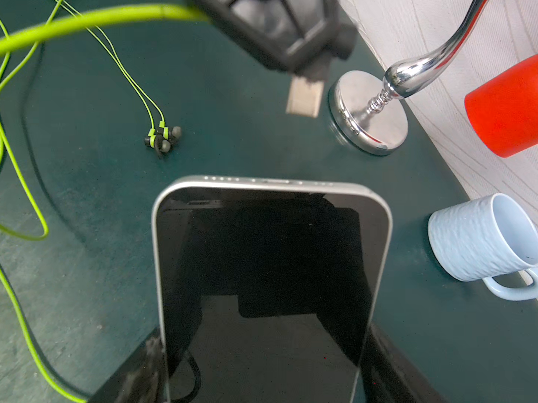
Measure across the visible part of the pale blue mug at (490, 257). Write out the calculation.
Physical size ≈ 13.8 cm
Edge pixels: (473, 200), (502, 297)
Size in the image = √((502 - 473)² + (297 - 200)²) = 101 px
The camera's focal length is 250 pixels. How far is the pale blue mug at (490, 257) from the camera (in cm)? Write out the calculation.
Depth = focal length · physical size / size in the image = 250 · 13.8 / 101 = 34.2 cm
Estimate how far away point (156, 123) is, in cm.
28.6
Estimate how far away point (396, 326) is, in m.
0.308
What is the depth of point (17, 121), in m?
0.231
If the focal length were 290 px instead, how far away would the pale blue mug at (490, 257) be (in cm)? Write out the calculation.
Depth = focal length · physical size / size in the image = 290 · 13.8 / 101 = 39.6 cm
